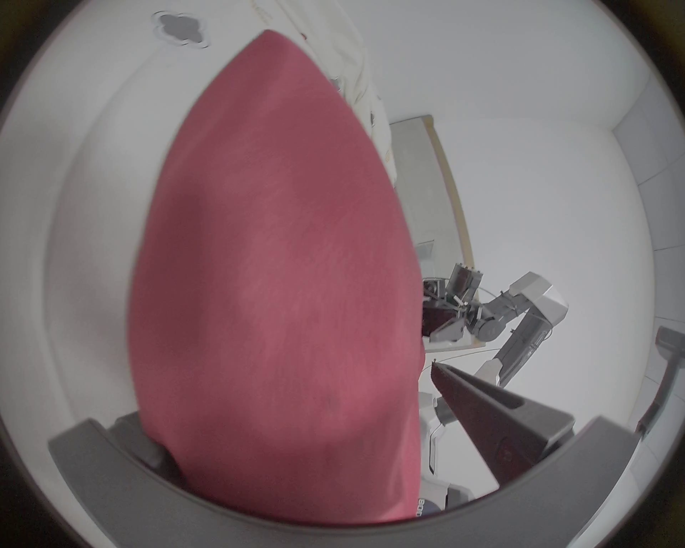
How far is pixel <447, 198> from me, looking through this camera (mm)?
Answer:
Roughly 906 mm.
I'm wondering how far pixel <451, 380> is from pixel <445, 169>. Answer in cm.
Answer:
Roughly 131.8 cm.
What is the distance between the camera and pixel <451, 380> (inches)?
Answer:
Roughly 2.7 in.
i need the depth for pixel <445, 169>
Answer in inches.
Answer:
Roughly 39.1 in.
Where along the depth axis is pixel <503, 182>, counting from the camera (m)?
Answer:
Roughly 0.884 m.
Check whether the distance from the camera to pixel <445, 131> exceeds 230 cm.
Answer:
Nope.
